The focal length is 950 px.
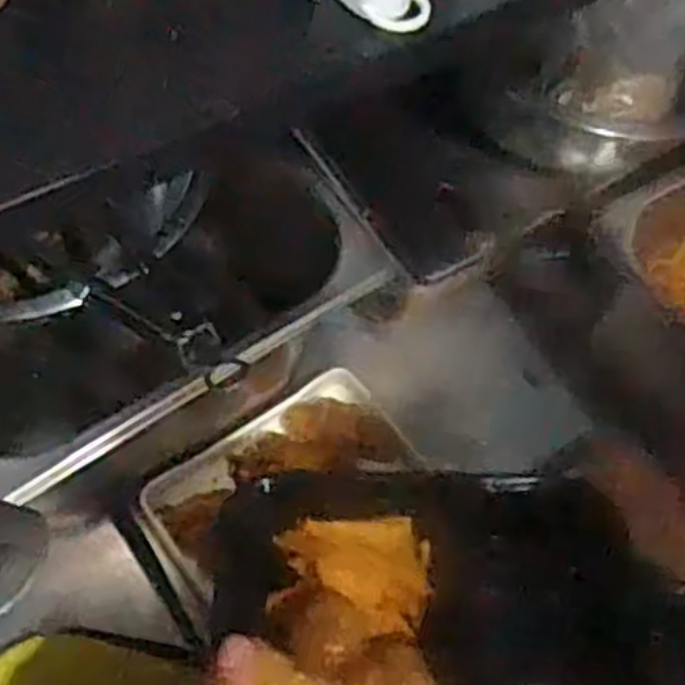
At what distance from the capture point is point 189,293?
679 millimetres

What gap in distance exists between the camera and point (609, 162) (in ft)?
1.893

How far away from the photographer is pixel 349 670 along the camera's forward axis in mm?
386

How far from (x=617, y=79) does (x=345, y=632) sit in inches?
14.38

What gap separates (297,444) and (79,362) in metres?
0.180

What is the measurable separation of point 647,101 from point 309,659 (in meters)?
0.388

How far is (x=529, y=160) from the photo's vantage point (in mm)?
595

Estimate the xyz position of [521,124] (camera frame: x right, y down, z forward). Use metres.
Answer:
(0.111, -0.135, 0.588)

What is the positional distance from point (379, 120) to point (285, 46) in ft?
0.241

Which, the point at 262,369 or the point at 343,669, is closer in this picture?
the point at 343,669

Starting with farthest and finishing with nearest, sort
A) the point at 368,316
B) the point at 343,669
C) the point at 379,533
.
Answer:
the point at 368,316 > the point at 379,533 > the point at 343,669

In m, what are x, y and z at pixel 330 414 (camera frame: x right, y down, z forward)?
(-0.008, 0.047, 0.630)

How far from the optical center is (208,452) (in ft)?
2.004

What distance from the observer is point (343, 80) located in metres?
0.593

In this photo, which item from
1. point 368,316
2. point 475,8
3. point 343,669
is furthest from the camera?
point 368,316

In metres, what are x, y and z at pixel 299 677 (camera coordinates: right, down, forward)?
(-0.018, 0.136, 0.387)

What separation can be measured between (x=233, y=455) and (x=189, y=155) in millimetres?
194

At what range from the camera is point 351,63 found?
23.14 inches

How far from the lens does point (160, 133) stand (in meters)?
0.593

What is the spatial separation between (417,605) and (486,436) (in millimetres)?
274

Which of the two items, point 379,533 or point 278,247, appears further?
point 278,247

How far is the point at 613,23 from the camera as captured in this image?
547 millimetres

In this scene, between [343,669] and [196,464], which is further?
[196,464]
